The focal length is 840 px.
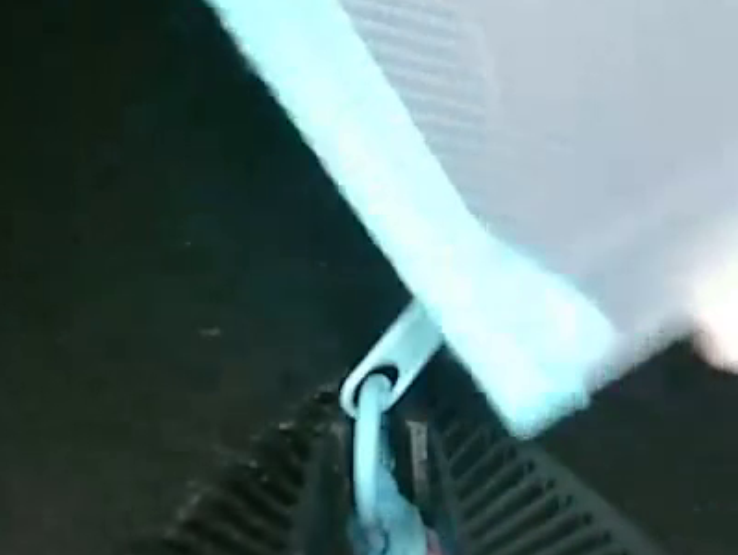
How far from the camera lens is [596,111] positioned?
0.124m

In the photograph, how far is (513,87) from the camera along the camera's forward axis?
122 millimetres

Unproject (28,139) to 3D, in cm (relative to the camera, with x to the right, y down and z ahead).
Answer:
(-4.6, -1.9, 11.9)

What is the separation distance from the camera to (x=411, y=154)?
12.1cm

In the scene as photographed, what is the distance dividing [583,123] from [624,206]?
15 mm

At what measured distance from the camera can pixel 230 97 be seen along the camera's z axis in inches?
4.70

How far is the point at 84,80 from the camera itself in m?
0.117

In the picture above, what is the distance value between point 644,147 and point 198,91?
0.066 metres

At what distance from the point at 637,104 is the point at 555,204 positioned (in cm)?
1.9

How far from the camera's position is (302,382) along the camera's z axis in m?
0.133

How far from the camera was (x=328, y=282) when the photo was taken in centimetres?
12.8

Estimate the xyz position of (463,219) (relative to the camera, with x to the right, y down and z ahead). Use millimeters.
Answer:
(14, -9, 125)

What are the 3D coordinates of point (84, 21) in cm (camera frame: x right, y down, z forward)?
(-3.7, -3.4, 11.5)

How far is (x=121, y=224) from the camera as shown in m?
0.124

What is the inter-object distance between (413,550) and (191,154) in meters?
0.065

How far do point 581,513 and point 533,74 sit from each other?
0.063 m

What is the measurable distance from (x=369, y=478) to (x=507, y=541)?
0.093ft

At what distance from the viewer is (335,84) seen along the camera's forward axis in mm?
117
